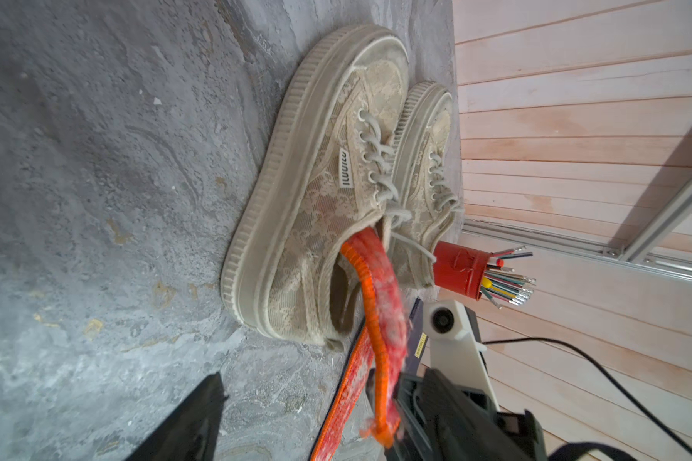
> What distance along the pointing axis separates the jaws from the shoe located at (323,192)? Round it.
approximately 4 inches
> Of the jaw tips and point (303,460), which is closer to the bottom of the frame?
point (303,460)
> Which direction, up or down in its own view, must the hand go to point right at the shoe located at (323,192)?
up
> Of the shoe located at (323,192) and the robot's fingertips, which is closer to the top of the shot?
the shoe located at (323,192)
